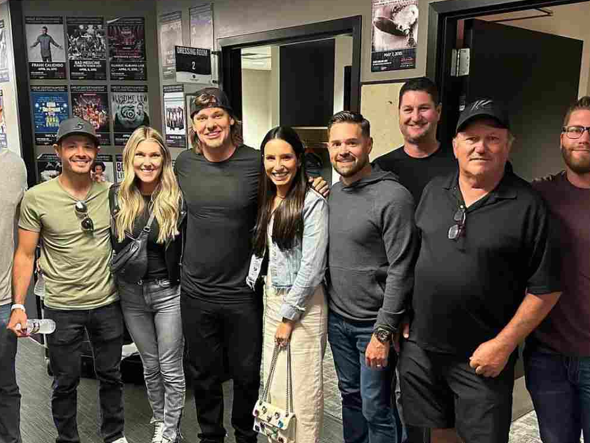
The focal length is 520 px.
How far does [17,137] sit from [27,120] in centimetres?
17

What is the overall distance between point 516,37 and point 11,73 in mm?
3424

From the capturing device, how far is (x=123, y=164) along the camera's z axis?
2.17 metres

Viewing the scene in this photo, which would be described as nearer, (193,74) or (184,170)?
(184,170)

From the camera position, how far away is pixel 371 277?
5.97ft

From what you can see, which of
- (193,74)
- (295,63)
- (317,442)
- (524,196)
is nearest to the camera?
(524,196)

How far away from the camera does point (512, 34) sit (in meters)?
2.56

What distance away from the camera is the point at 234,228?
2.04 meters

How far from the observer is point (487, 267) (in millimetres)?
1528

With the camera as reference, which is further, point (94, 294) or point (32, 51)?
point (32, 51)

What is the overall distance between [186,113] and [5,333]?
79.3 inches

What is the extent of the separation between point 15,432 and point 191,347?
820mm

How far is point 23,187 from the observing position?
2.10 m

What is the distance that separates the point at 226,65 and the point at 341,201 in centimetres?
189

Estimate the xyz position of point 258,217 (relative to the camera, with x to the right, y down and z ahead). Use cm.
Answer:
(-14, -2, 201)

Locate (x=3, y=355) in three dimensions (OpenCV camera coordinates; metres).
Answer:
(-1.16, 0.53, 2.06)

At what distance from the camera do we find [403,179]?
6.55 feet

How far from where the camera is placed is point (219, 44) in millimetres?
3364

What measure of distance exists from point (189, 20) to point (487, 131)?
2.61m

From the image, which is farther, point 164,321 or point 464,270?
point 164,321

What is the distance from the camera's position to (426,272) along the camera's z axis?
1646mm

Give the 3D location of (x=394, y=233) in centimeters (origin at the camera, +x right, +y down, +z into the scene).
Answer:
(33, 4, 175)

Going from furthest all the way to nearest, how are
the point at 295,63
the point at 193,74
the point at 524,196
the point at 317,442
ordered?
the point at 295,63, the point at 193,74, the point at 317,442, the point at 524,196
